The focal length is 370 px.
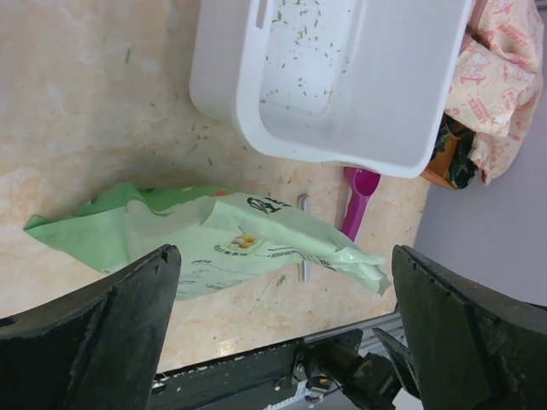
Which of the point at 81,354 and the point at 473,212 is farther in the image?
the point at 473,212

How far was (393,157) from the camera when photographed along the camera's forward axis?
0.475 metres

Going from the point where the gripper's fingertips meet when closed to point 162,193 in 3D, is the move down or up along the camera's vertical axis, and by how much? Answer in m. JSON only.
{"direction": "up", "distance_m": 0.031}

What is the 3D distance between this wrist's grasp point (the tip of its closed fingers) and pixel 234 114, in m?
0.154

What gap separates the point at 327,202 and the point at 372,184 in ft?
0.257

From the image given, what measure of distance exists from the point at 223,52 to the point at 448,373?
296mm

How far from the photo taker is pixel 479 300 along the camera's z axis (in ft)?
0.282

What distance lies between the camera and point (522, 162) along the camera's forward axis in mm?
757

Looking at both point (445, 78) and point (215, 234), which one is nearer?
point (215, 234)

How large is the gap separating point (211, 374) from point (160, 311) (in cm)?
45.2

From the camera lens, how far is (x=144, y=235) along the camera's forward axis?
9.93 inches

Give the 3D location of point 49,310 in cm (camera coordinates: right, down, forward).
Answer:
(-5.0, 2.4, 8.3)

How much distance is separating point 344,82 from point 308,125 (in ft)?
0.307

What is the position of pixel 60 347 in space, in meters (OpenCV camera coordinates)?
(-0.041, 0.027, 0.071)

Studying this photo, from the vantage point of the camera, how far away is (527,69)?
601 mm

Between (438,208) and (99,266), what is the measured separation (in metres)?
0.757

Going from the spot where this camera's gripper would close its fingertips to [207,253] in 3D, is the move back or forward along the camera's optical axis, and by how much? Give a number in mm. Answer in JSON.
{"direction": "forward", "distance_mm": 114}

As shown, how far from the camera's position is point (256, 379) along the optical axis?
592mm

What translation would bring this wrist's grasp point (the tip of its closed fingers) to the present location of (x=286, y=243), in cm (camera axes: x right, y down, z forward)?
(0.4, 0.4, 8.0)

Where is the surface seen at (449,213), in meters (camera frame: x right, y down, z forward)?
(0.419, 0.021, 0.861)

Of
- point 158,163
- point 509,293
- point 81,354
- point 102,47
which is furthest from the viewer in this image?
point 509,293

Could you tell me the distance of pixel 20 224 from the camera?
1.083 feet

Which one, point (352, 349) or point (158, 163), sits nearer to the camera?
point (158, 163)

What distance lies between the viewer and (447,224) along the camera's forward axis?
86.4 centimetres

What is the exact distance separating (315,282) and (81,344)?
577 millimetres

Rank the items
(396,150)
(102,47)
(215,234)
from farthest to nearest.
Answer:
1. (396,150)
2. (102,47)
3. (215,234)

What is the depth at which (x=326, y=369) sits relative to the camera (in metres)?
0.668
